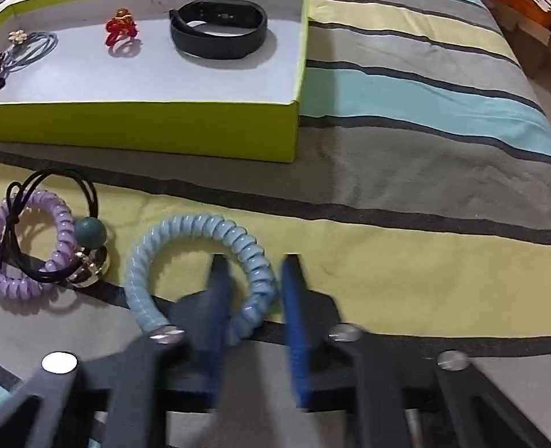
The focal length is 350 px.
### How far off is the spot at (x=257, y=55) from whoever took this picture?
I'd say 0.194 m.

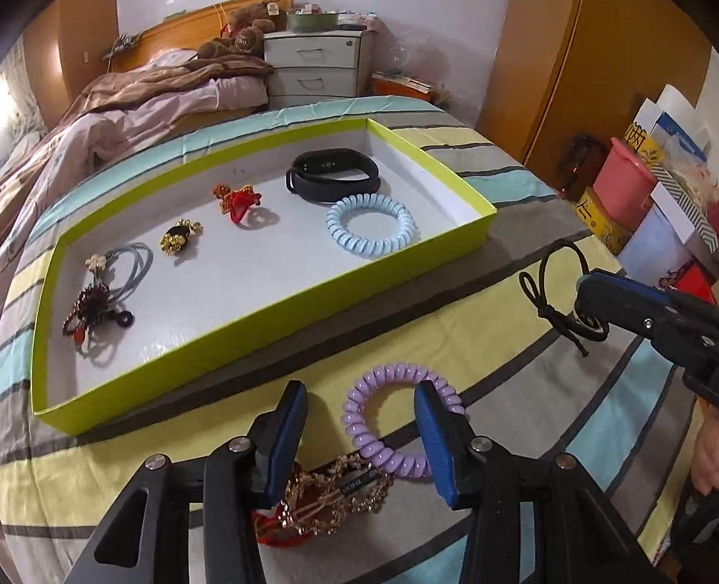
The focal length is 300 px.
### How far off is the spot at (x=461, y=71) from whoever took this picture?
I'd say 1.149 m.

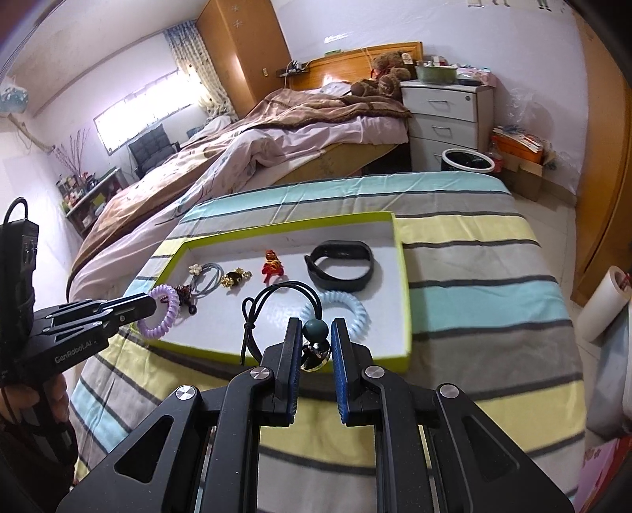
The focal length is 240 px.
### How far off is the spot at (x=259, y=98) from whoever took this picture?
I'd say 1.915 m.

